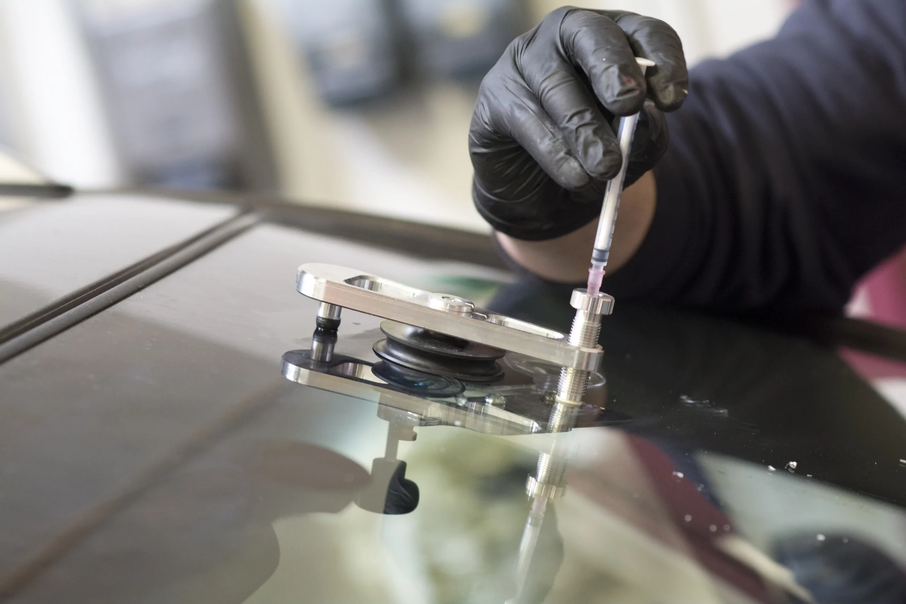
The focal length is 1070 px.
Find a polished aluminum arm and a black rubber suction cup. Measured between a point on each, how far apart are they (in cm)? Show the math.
Polished aluminum arm: at (446, 315), depth ≈ 44.1 cm
Black rubber suction cup: at (439, 353), depth ≈ 44.9 cm
Offset in the image plane ≈ 1.6 cm
Depth offset = 44.9 - 44.1 = 0.8 cm
Distance = √(offset in the image plane² + depth offset²) = √(1.6² + 0.8²) = 1.8 cm
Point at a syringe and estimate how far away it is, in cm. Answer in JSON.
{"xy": [613, 198], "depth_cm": 44.7}
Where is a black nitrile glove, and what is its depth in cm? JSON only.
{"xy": [571, 117], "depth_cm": 44.9}
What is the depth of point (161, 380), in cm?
41.2
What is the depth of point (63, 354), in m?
0.418
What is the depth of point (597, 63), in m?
0.444
